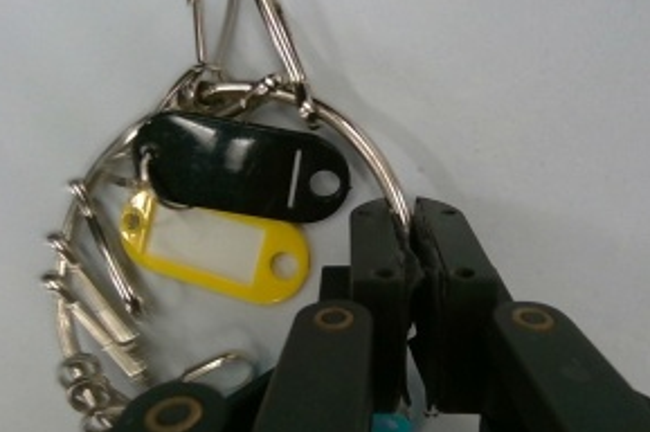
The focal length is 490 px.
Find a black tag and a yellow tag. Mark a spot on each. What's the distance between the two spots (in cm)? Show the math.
Black tag: at (237, 167), depth ≈ 11.3 cm
Yellow tag: at (235, 253), depth ≈ 12.2 cm
Offset across the image ≈ 2.1 cm
Depth offset = 12.2 - 11.3 = 0.9 cm
Distance = √(offset across the image² + depth offset²) = √(2.1² + 0.9²) = 2.3 cm
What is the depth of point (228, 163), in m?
0.113
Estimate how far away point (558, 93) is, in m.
0.108
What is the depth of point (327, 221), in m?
0.118
